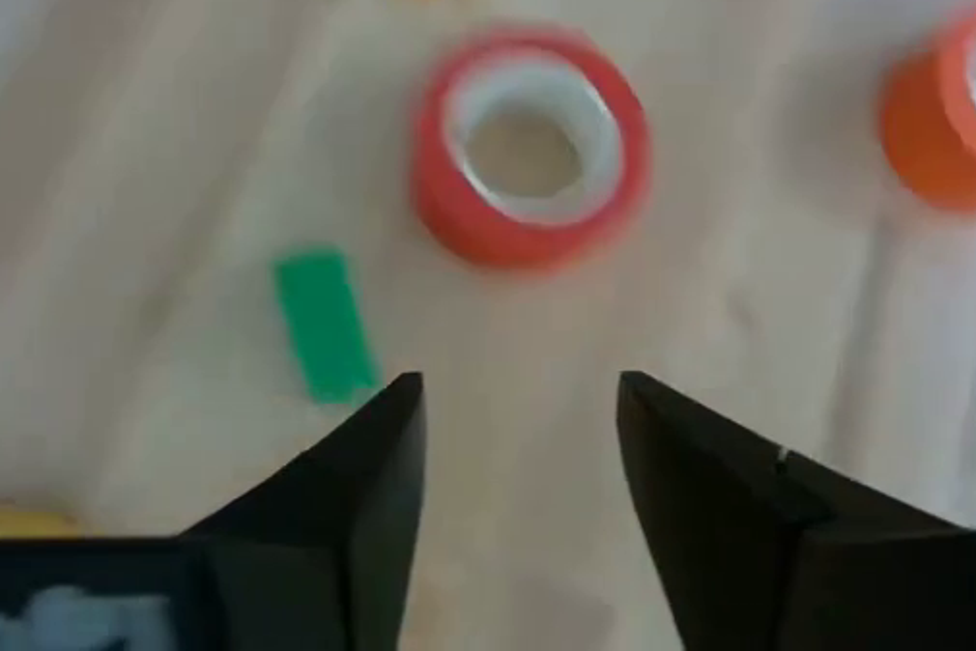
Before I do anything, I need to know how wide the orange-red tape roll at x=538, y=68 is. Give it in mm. 60 mm
